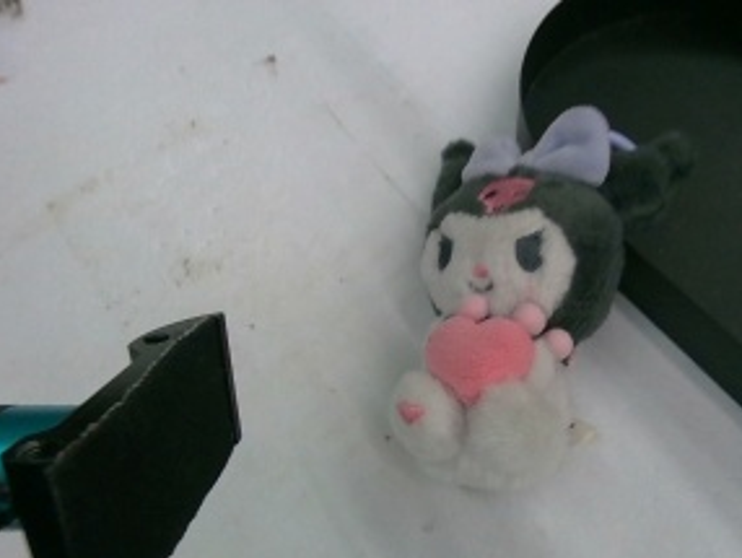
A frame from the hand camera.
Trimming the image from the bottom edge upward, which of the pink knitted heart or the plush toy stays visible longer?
the plush toy

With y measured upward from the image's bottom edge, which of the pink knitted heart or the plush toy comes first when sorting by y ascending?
the pink knitted heart

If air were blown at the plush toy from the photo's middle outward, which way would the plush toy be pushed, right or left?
right

